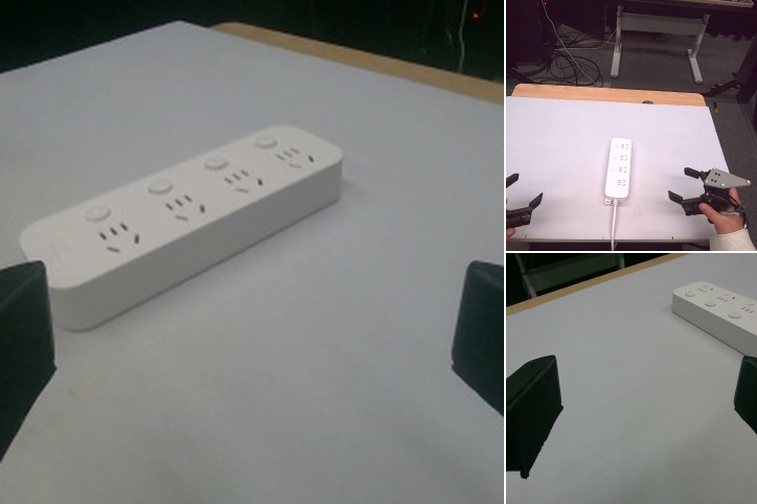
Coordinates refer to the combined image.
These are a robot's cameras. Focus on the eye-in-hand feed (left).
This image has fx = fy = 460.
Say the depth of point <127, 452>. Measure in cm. 18.3 cm
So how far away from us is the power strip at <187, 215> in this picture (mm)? 255 mm
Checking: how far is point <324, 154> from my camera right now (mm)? 305 mm
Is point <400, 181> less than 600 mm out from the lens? Yes
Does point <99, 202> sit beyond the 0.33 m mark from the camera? No
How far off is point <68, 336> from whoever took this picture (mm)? 228 mm
